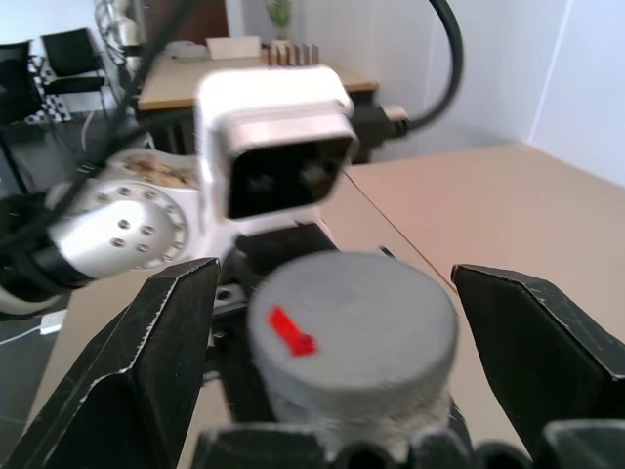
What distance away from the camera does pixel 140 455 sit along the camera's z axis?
6.2cm

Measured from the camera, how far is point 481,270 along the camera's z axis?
0.294 ft

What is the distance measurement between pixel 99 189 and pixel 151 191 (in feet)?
0.085

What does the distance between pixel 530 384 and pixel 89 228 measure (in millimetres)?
200

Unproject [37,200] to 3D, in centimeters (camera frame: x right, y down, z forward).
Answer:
(-14.6, -1.8, 20.6)

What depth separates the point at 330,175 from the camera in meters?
0.131

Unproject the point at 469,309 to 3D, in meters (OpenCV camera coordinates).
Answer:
(0.040, 0.018, 0.093)

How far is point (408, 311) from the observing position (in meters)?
0.087

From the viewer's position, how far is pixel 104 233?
0.196 meters

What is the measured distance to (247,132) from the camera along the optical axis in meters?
0.111

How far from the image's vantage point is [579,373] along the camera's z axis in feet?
0.201

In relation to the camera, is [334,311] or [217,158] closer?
[334,311]

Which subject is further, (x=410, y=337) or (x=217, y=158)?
(x=217, y=158)

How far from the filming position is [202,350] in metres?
0.084

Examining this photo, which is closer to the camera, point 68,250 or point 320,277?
point 320,277

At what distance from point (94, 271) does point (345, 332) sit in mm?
179

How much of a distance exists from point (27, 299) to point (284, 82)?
0.210 meters

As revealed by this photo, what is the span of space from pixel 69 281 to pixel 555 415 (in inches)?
9.08

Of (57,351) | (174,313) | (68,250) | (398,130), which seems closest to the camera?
(174,313)

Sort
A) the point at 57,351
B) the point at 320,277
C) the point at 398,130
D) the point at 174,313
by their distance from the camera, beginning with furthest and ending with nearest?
the point at 57,351 → the point at 398,130 → the point at 320,277 → the point at 174,313

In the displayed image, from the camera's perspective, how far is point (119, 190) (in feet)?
0.625

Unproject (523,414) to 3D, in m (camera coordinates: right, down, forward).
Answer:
(0.042, 0.035, 0.073)
